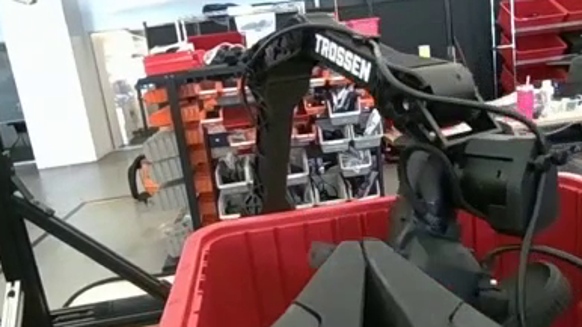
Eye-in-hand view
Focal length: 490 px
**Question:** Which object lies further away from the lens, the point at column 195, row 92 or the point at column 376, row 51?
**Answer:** Of the pair the point at column 195, row 92 and the point at column 376, row 51, the one farther out is the point at column 195, row 92.

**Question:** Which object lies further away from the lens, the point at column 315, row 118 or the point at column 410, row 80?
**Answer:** Of the pair the point at column 315, row 118 and the point at column 410, row 80, the one farther out is the point at column 315, row 118.

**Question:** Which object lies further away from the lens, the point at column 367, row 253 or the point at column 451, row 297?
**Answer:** Of the pair the point at column 367, row 253 and the point at column 451, row 297, the one farther out is the point at column 367, row 253.

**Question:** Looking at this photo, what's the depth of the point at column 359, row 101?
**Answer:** The distance from the camera to the point at column 359, row 101 is 91.5 in.

